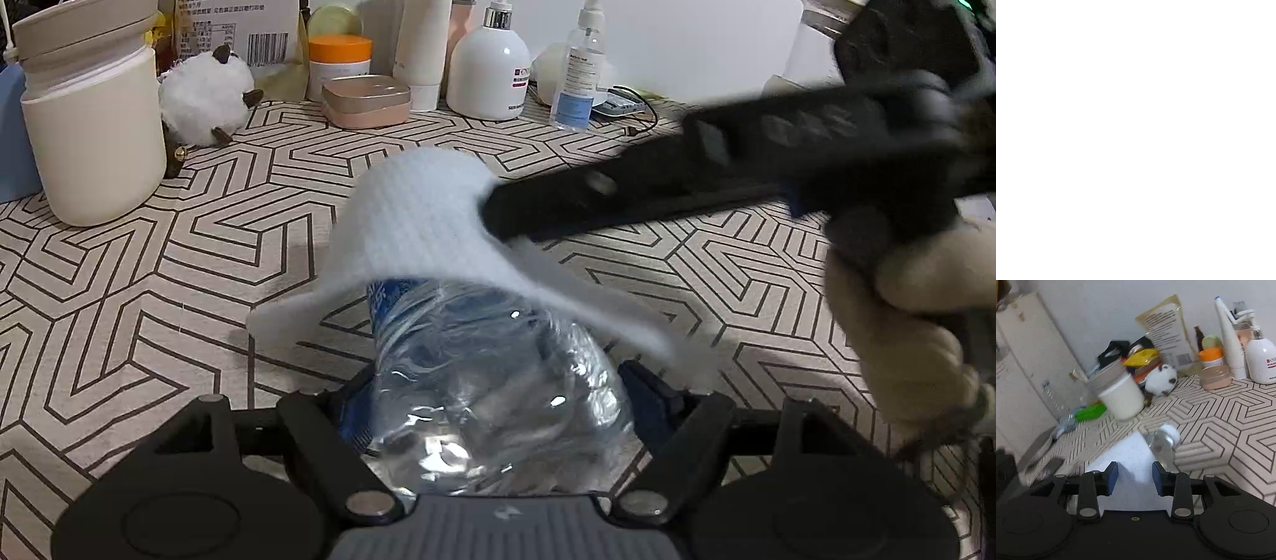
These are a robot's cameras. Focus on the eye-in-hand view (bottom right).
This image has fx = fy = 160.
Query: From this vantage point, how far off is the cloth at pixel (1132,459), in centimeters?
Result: Somewhere near 14.3 cm.
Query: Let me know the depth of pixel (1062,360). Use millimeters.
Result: 1004 mm from the camera.
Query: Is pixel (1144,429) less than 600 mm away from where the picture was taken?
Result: yes
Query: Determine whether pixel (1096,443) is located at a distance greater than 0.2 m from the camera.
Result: yes
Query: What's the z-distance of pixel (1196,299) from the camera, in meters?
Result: I'd estimate 0.352 m.
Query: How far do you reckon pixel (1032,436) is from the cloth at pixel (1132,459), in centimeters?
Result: Approximately 101.6 cm.
